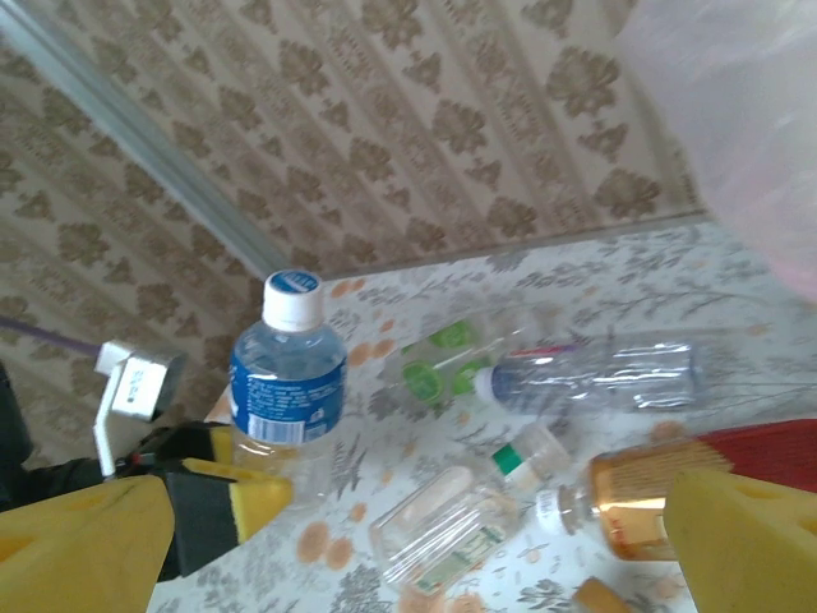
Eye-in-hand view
If a printer prints this photo starting from its top edge, which of the amber bottle at (640, 501) or the green-labelled bottle at (441, 364) gets printed first?
the green-labelled bottle
Sharing only one half of the picture, left or right, which half would mostly show the amber bottle at (640, 501)?
right
In a photo editor, should I drag the blue-labelled bottle at (287, 388) left or right to bring it horizontally closer to the green-labelled bottle at (441, 364)?
right
Would pushing the blue-labelled bottle at (287, 388) toward the green cap at (508, 460) send it rightward in this image?
yes
Relative to the amber bottle at (640, 501), does the green-labelled bottle at (441, 364) belong to the foreground or the background of the shot?
the background
If a bug swapped left and right in a detector, which object would it wrongly call the right one, the amber bottle at (640, 501) or the green cap at (508, 460)?
the green cap
